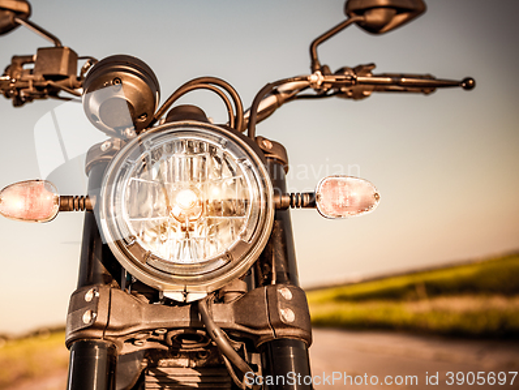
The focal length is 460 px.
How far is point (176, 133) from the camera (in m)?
0.47
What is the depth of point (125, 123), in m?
0.53
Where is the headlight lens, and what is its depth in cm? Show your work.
Position in the image: (187, 206)
Edges: (101, 223), (271, 189)
Apparent size = sqrt((271 - 101)**2 + (223 - 189)**2) = 173 px
Actual size ~ 17.8 cm
Depth = focal length * actual size / apparent size = 460 * 17.8 / 173 = 47.3 cm
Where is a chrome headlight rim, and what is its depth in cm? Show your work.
Position in the image: (200, 269)
Edges: (123, 266), (258, 153)
Apparent size = sqrt((258 - 123)**2 + (266 - 153)**2) = 176 px
Actual size ~ 17.2 cm
Depth = focal length * actual size / apparent size = 460 * 17.2 / 176 = 45.0 cm
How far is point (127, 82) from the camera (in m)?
0.51
